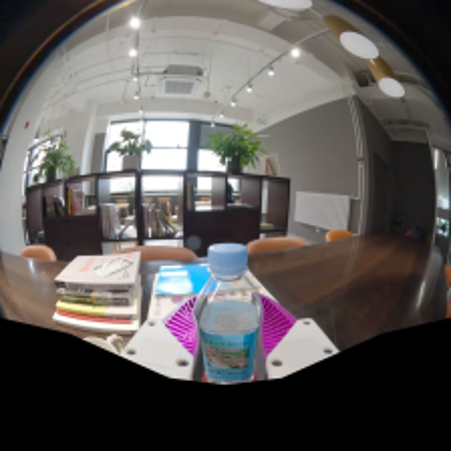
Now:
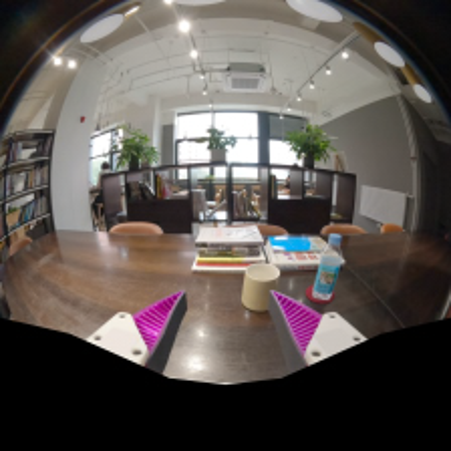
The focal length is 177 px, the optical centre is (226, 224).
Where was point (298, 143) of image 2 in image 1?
[223, 147]
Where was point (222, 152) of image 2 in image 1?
[136, 159]
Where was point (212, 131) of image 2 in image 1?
[126, 135]
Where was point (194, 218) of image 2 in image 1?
[103, 237]
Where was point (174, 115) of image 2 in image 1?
[107, 123]
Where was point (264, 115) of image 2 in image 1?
[196, 124]
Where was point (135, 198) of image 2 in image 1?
[50, 214]
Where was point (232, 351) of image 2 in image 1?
out of view
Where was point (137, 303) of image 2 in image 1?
out of view
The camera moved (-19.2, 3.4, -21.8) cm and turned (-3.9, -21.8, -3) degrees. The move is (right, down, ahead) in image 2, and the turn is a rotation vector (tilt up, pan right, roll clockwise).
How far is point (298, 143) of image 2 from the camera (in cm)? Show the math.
Same point in image 1: (223, 147)
Lens distortion: too large to triangulate
Depth: about 162.0 cm
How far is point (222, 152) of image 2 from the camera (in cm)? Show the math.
Same point in image 1: (136, 159)
Lens distortion: too large to triangulate
Depth: about 167.7 cm
